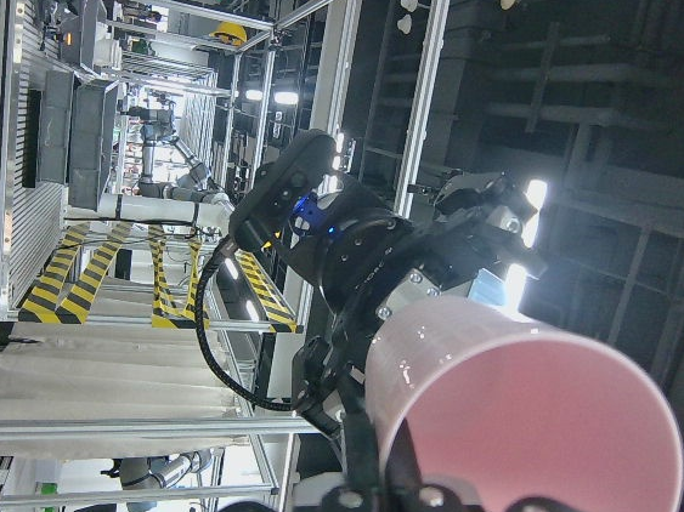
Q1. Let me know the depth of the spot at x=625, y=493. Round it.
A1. Roughly 0.16 m from the viewpoint.

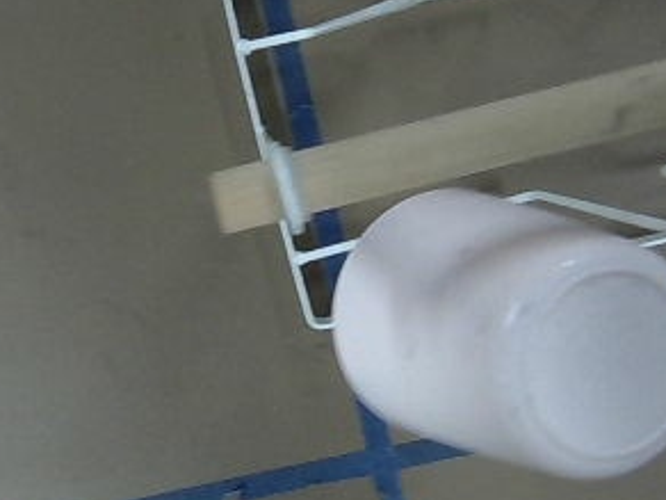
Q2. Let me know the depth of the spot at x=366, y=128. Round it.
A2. Roughly 0.39 m from the viewpoint.

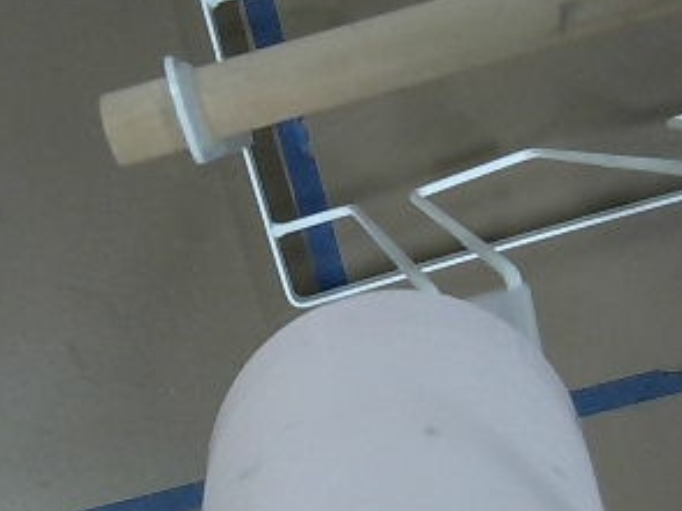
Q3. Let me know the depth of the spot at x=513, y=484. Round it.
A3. Roughly 0.15 m from the viewpoint.

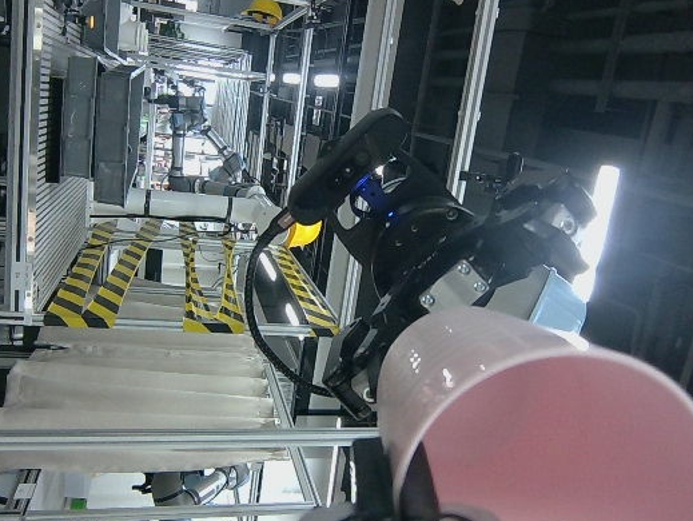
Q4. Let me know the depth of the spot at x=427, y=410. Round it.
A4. Roughly 0.14 m from the viewpoint.

